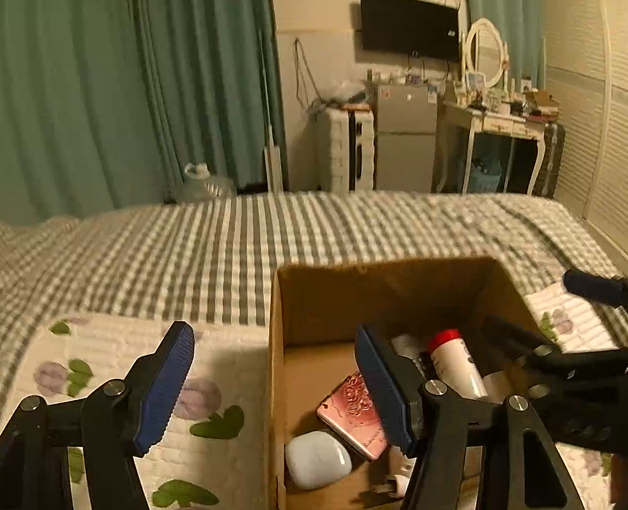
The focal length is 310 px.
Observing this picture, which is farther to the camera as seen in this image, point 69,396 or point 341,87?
point 341,87

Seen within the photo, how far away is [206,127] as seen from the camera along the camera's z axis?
6.292 ft

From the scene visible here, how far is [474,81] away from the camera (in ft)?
5.563

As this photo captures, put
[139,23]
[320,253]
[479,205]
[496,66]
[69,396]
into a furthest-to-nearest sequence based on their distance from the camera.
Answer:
[496,66], [139,23], [479,205], [320,253], [69,396]

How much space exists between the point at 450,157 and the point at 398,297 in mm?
2076

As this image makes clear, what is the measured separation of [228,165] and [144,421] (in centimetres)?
222.9

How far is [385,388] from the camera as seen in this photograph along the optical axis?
0.089 metres

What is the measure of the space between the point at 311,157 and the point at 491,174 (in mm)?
1314

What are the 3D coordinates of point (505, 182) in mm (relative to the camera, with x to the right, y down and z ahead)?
(1619, -585, 2154)

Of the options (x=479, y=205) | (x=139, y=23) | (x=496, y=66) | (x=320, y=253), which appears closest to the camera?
(x=320, y=253)

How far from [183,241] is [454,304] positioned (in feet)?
1.182

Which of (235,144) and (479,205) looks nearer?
(479,205)

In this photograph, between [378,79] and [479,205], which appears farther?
[378,79]

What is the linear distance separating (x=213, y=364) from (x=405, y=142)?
1773 mm

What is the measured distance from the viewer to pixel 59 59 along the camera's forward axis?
0.738m

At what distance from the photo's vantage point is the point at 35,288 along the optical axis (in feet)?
0.982

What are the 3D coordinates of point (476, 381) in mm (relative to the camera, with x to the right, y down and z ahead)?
(141, 106, 218)

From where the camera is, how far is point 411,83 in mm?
1562

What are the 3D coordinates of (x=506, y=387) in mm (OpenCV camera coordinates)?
(175, 116, 216)

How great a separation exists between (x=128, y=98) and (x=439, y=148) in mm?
2094

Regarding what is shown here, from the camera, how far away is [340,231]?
43.1 cm

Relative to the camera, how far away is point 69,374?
0.219 m

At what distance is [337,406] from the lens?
0.788 feet
